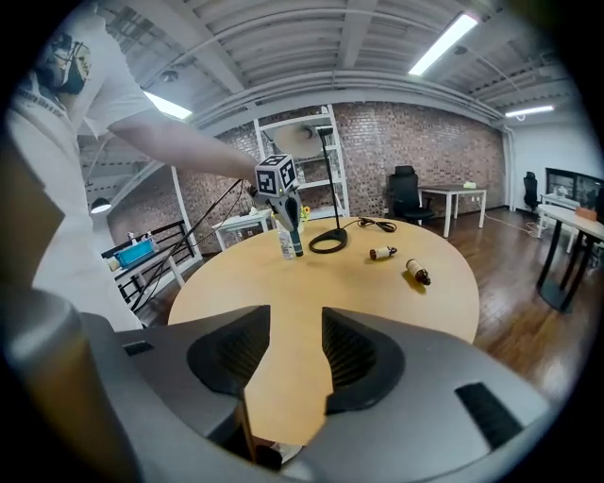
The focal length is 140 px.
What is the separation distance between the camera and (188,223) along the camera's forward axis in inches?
105.15

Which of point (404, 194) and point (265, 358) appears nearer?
point (265, 358)

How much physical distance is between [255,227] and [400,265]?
2.637 metres

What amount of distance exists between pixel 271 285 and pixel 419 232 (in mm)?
583

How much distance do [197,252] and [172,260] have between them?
1891 millimetres

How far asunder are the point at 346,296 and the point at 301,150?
1.507ft

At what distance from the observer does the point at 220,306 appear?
1.038ft

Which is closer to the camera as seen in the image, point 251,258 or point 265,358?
point 265,358

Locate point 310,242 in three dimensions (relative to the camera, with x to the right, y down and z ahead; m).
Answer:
(0.043, 0.028, 0.578)

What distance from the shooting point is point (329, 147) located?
159.6cm

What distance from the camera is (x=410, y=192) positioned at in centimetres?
186.9

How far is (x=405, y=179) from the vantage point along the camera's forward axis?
1.846 metres

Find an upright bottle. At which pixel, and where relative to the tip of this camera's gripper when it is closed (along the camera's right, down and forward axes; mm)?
[286, 241], offset (-37, -33, 378)

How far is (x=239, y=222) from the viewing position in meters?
1.903

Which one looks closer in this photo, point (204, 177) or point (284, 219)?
point (284, 219)

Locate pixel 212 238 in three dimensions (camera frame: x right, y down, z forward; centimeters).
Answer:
(-190.9, 4.9, 286.7)

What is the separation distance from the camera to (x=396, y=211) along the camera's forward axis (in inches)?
76.24

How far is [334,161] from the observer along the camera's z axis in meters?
2.155
